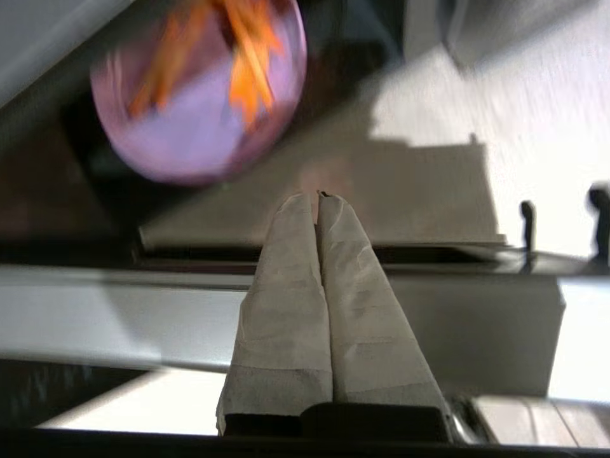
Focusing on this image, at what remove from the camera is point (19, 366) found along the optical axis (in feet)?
1.58

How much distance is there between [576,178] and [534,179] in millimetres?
31

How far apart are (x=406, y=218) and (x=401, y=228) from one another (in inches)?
0.42

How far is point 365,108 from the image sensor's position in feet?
1.28

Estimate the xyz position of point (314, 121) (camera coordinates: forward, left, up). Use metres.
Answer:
(0.397, -0.008, 0.104)

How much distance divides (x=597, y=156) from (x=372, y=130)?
0.18m

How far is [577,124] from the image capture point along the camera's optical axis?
13.86 inches

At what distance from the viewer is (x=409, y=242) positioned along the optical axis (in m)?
0.39

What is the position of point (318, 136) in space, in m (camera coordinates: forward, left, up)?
(0.400, -0.011, 0.090)

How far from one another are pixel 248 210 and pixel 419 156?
0.565ft

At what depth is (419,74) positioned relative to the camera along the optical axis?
0.38 m

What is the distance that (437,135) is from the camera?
37.6 cm

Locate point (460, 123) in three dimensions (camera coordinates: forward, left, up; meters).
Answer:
(0.371, -0.136, 0.093)

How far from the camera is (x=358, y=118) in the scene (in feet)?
1.28

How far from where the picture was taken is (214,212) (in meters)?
0.42

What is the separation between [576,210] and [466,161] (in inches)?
3.80

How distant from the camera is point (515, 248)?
0.38 m

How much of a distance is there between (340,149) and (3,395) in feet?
1.71
